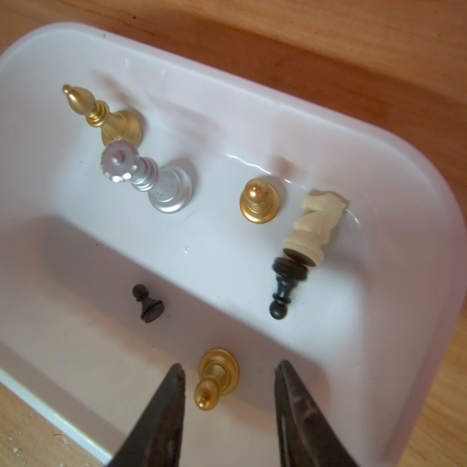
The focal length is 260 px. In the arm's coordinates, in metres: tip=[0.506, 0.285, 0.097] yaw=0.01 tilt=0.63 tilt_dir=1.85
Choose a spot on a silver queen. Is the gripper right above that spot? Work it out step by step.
Silver queen: pixel (145, 178)
Going straight down, the gripper lands at: (255, 331)
Gap right in the image ≈ -0.051 m
Gap up in the image ≈ 0.080 m
Image right, in the arm's axes = (cos(yaw), sin(yaw)) = (cos(0.01), sin(0.01)) = (1.000, 0.010)
Image up, in the arm's axes = (-sin(yaw), cos(yaw)) = (-0.010, 1.000)
Move = gap right * image right + gap up * image up = -0.051 * (1.000, 0.010) + 0.080 * (-0.010, 1.000) = (-0.052, 0.079) m
Goal = tip + move = (0.506, 0.285) + (-0.052, 0.079) = (0.454, 0.364) m
Distance to move = sqrt((-0.052)^2 + 0.079^2) = 0.095 m
Lined up (within 0.02 m)? 0.095 >= 0.02, so no
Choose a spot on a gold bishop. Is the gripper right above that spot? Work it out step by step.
Gold bishop: pixel (105, 117)
Going straight down, the gripper lands at: (255, 331)
Gap right in the image ≈ -0.091 m
Gap up in the image ≈ 0.124 m
Image right, in the arm's axes = (cos(yaw), sin(yaw)) = (cos(0.01), sin(0.01)) = (1.000, 0.010)
Image up, in the arm's axes = (-sin(yaw), cos(yaw)) = (-0.010, 1.000)
Move = gap right * image right + gap up * image up = -0.091 * (1.000, 0.010) + 0.124 * (-0.010, 1.000) = (-0.092, 0.123) m
Goal = tip + move = (0.506, 0.285) + (-0.092, 0.123) = (0.414, 0.408) m
Distance to move = sqrt((-0.092)^2 + 0.123^2) = 0.154 m
Lined up (within 0.02 m)? 0.154 >= 0.02, so no
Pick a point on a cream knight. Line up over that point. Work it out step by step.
Cream knight: pixel (315, 222)
Going straight down, the gripper lands at: (255, 331)
Gap right in the image ≈ 0.038 m
Gap up in the image ≈ 0.061 m
Image right, in the arm's axes = (cos(yaw), sin(yaw)) = (cos(0.01), sin(0.01)) = (1.000, 0.010)
Image up, in the arm's axes = (-sin(yaw), cos(yaw)) = (-0.010, 1.000)
Move = gap right * image right + gap up * image up = 0.038 * (1.000, 0.010) + 0.061 * (-0.010, 1.000) = (0.037, 0.061) m
Goal = tip + move = (0.506, 0.285) + (0.037, 0.061) = (0.543, 0.346) m
Distance to move = sqrt(0.037^2 + 0.061^2) = 0.071 m
Lined up to begin with (within 0.02 m)? 0.071 >= 0.02, so no
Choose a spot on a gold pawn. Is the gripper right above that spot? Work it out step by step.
Gold pawn: pixel (259, 202)
Going straight down, the gripper lands at: (255, 331)
Gap right in the image ≈ 0.007 m
Gap up in the image ≈ 0.070 m
Image right, in the arm's axes = (cos(yaw), sin(yaw)) = (cos(0.01), sin(0.01)) = (1.000, 0.010)
Image up, in the arm's axes = (-sin(yaw), cos(yaw)) = (-0.010, 1.000)
Move = gap right * image right + gap up * image up = 0.007 * (1.000, 0.010) + 0.070 * (-0.010, 1.000) = (0.006, 0.070) m
Goal = tip + move = (0.506, 0.285) + (0.006, 0.070) = (0.512, 0.355) m
Distance to move = sqrt(0.006^2 + 0.070^2) = 0.070 m
Lined up (within 0.02 m)? 0.070 >= 0.02, so no
